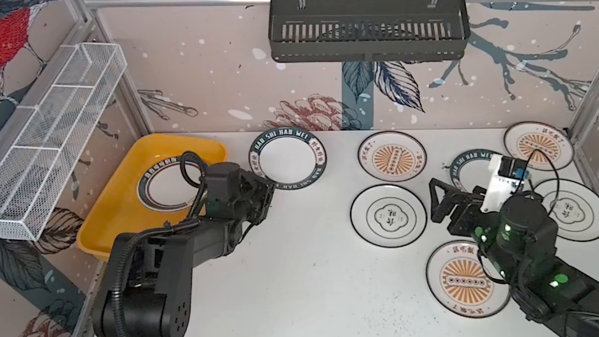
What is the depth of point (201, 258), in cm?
64.9
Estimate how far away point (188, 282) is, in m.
0.548
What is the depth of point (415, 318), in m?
0.901
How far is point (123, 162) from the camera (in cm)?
108.7
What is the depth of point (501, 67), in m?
1.121
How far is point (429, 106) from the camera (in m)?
1.210
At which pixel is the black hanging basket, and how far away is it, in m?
(332, 32), 1.072 m
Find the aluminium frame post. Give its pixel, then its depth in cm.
(105, 33), 101.2 cm
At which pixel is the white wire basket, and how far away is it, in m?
(26, 179), 0.735 m
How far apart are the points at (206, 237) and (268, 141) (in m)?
0.429
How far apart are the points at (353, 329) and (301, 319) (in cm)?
10.6
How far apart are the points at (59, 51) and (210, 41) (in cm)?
31.0
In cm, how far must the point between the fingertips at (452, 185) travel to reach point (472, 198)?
10.5
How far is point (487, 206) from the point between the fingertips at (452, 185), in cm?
10.7
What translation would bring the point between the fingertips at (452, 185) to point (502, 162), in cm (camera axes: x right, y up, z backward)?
4.7, 3.8, 10.9
